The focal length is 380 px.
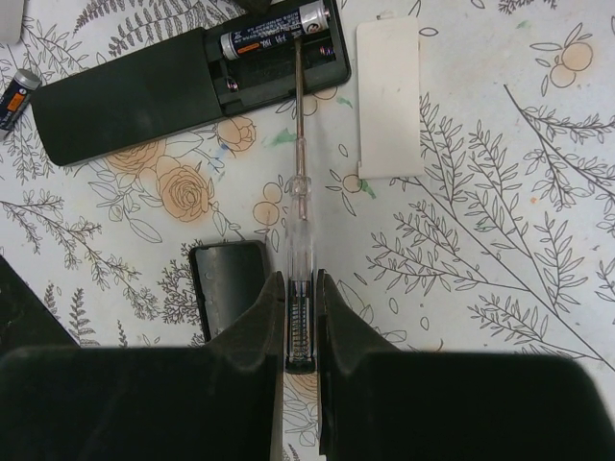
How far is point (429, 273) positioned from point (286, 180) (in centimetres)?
7.4

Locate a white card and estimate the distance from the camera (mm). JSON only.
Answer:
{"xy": [389, 96], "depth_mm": 150}

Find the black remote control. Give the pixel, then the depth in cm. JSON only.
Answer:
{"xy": [135, 91], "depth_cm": 16.6}

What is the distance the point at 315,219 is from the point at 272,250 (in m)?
0.025

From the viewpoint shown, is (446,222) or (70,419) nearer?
(70,419)

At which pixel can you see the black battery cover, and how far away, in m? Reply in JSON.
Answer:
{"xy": [228, 288], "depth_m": 0.179}

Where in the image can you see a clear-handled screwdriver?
(298, 221)

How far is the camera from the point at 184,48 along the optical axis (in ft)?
0.516

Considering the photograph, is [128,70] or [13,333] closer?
[128,70]

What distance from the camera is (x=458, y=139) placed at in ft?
0.492

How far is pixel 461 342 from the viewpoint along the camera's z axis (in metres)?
0.164

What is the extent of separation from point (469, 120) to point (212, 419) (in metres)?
0.145

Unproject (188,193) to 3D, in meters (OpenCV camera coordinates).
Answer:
(-0.057, -0.020, 0.182)

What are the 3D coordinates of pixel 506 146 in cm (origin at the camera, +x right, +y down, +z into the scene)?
(7.8, -3.4, 14.6)

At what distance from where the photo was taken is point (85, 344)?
0.703 feet

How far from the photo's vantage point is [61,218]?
203mm

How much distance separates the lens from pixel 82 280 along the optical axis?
207 millimetres

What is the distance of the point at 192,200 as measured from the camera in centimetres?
18.2

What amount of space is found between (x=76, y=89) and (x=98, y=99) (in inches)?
0.49

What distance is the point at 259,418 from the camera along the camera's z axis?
0.059 m

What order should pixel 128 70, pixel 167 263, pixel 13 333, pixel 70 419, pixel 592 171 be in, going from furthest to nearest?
pixel 13 333, pixel 167 263, pixel 128 70, pixel 592 171, pixel 70 419
